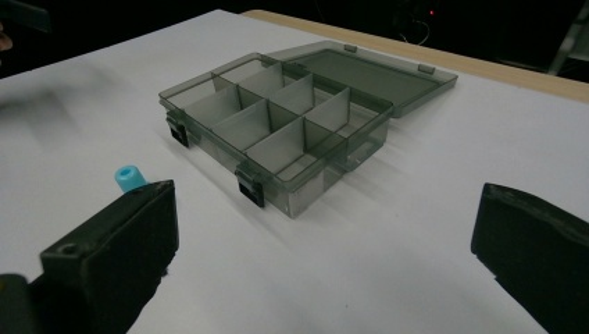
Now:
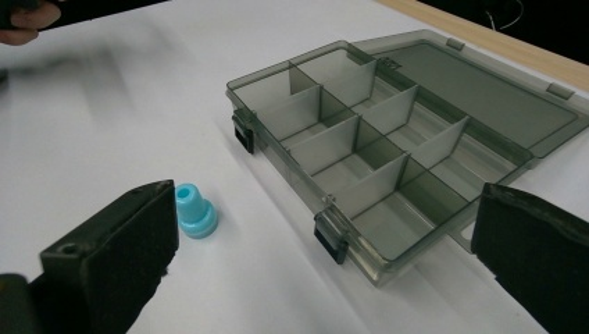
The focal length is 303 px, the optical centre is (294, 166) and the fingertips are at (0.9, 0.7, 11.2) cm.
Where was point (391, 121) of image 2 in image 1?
[299, 105]
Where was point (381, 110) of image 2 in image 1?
[285, 95]
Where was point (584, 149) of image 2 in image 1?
[445, 105]
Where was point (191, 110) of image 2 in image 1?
[132, 125]
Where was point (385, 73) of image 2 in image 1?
[292, 71]
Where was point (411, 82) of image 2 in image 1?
[308, 72]
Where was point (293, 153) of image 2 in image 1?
[215, 130]
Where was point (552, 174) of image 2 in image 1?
[423, 124]
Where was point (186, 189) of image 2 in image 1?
[128, 169]
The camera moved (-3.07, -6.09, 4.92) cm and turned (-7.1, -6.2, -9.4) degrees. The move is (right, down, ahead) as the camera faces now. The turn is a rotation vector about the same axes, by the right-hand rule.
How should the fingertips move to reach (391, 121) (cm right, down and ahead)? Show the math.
Same point in image 1: (299, 105)
Lens distortion: small
Corrected for the turn = (299, 105) rotated by (7.1, 6.2, 9.4) degrees = (346, 69)
Shift in y = 69 - 121 = -52 px
Pixels from centre = 69 - 166 = -97 px
Depth = (focal length * move down - pixels from centre * move ahead) / shift = (303 * (-6.09) - (-97) * 4.92) / (-52) = (-1845.27 - (-477.24)) / (-52) = -1368.03 / (-52) = 26.3 cm
Right of the camera = (x - centre x) * depth / focal length = (391 - 294) * 26.3 / 303 = 8.4 cm
Down from the camera = (y - centre y) * depth / focal length = (121 - 166) * 26.3 / 303 = -3.9 cm
From the fingertips = (right, down, depth) - fingertips = (8.4, -3.9, 26.3) - (0.9, 0.7, 11.2) = (7.5, -4.6, 15.1) cm
Is that point where the fingertips would close? no
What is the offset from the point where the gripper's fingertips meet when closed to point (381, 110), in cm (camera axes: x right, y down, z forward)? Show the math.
Same point in image 1: (285, 95)
Lens distortion: small
Corrected for the turn = (285, 95) rotated by (7.1, 6.2, 9.4) degrees = (333, 56)
Shift in y = 56 - 110 = -54 px
Pixels from centre = 56 - 166 = -110 px
Depth = (focal length * move down - pixels from centre * move ahead) / shift = (303 * (-6.09) - (-110) * 4.92) / (-54) = (-1845.27 - (-541.2)) / (-54) = -1304.07 / (-54) = 24.1 cm
Right of the camera = (x - centre x) * depth / focal length = (381 - 294) * 24.1 / 303 = 6.9 cm
Down from the camera = (y - centre y) * depth / focal length = (110 - 166) * 24.1 / 303 = -4.5 cm
From the fingertips = (right, down, depth) - fingertips = (6.9, -4.5, 24.1) - (0.9, 0.7, 11.2) = (6.0, -5.2, 12.9) cm
Is that point where the fingertips would close? no
